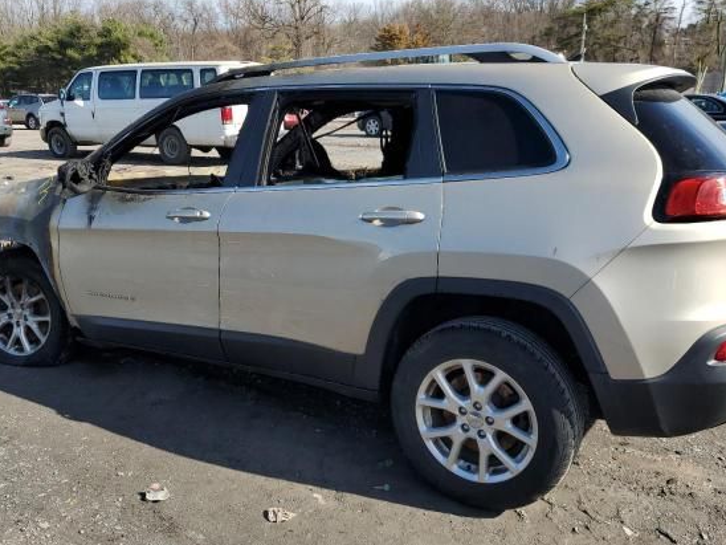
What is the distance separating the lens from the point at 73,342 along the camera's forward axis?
4.35 meters

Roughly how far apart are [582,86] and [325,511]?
2.02m

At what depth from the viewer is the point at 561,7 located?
70.7 metres

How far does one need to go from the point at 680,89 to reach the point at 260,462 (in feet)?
8.49

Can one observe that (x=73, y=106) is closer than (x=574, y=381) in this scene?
No

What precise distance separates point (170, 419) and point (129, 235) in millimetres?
1005

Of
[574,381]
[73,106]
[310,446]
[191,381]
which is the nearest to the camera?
[574,381]

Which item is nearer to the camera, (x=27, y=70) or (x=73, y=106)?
(x=73, y=106)

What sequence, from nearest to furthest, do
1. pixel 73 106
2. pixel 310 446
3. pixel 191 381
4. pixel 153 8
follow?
1. pixel 310 446
2. pixel 191 381
3. pixel 73 106
4. pixel 153 8

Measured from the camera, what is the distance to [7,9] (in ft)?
255

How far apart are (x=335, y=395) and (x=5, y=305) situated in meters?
2.19

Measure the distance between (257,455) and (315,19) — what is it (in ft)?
127

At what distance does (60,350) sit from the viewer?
14.1ft

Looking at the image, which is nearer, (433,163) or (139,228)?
(433,163)

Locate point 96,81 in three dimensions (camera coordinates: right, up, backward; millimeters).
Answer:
(-6093, 4355, -15968)

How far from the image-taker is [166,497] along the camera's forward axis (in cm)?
300

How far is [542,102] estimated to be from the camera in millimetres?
2716

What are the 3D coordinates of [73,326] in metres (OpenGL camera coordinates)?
(-1.71, -0.32, -4.13)

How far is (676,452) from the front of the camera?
331cm

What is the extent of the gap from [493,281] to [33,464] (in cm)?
230

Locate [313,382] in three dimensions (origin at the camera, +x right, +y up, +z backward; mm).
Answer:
(-238, -529, -3327)

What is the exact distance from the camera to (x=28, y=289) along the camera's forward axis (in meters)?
4.31

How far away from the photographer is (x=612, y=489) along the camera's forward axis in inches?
119
